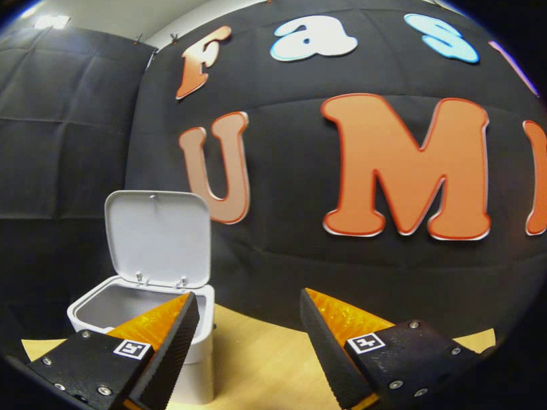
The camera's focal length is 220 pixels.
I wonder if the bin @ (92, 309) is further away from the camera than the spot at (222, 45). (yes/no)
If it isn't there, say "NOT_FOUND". no
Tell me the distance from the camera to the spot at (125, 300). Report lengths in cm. I'd say 31.6 cm.
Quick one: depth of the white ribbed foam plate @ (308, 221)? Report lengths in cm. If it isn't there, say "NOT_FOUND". NOT_FOUND
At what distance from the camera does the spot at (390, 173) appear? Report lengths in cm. 35.9 cm from the camera.
